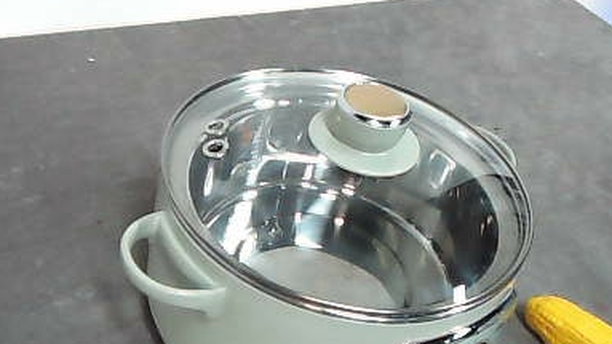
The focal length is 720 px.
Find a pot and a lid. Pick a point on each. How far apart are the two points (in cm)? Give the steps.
Pot: pixel (339, 231), depth ≈ 57.7 cm
Lid: pixel (345, 196), depth ≈ 55.6 cm
Gap in the image plane ≈ 2.6 cm
Depth gap = 57.7 − 55.6 = 2.1 cm
Distance = √(gap in the image plane² + depth gap²) = √(2.6² + 2.1²) = 3.3 cm
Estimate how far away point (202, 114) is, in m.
0.480
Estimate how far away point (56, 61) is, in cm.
72.4
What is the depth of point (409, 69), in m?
0.854
